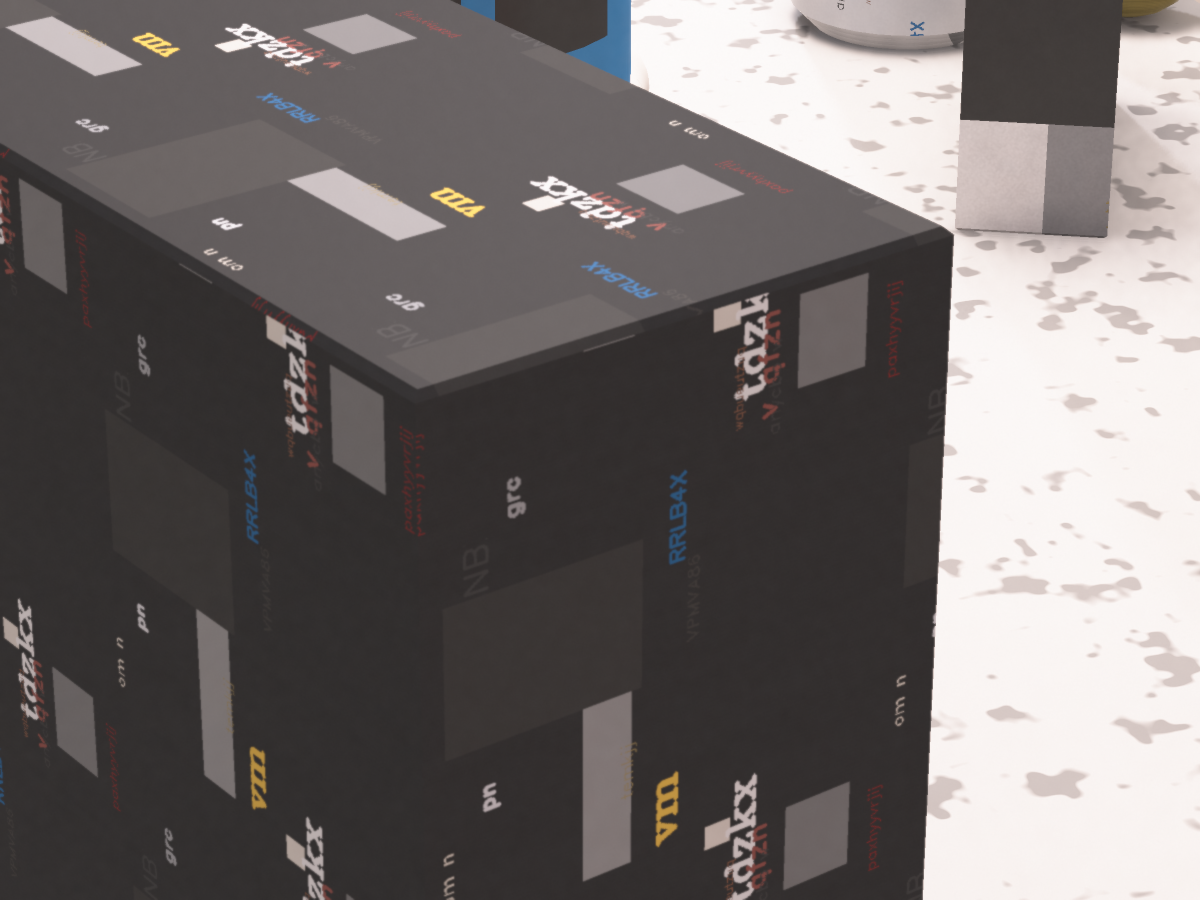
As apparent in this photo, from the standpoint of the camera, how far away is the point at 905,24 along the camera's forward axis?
1.00 m

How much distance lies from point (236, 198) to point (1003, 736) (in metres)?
0.36

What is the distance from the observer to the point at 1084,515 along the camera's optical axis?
30.25 inches

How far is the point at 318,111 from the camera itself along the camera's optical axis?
1.216ft

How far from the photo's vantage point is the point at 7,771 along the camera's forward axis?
39.9cm

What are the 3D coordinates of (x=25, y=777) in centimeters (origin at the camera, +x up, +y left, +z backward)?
(-3.4, 6.0, -39.6)

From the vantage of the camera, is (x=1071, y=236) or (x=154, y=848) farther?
(x=1071, y=236)

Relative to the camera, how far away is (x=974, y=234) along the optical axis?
0.90 meters

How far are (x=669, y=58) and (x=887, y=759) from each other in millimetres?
655

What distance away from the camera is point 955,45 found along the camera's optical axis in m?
1.02

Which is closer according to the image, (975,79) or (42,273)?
(42,273)

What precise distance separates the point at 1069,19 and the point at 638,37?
176mm

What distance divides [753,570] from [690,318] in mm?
28

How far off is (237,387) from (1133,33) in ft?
2.36

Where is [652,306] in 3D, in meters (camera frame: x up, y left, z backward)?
(0.012, -0.005, -0.329)

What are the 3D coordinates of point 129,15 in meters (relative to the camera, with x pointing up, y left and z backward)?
(0.045, 0.049, -0.395)

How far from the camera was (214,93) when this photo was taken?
0.38 m

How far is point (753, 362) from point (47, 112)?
0.08m

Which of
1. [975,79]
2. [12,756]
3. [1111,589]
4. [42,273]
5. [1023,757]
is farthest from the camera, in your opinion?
[975,79]

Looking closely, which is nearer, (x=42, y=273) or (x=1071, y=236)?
(x=42, y=273)

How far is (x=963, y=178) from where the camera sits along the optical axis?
2.937 feet

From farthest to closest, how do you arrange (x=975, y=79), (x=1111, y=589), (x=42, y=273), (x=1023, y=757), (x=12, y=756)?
(x=975, y=79), (x=1111, y=589), (x=1023, y=757), (x=12, y=756), (x=42, y=273)

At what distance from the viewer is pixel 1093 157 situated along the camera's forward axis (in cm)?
88.8
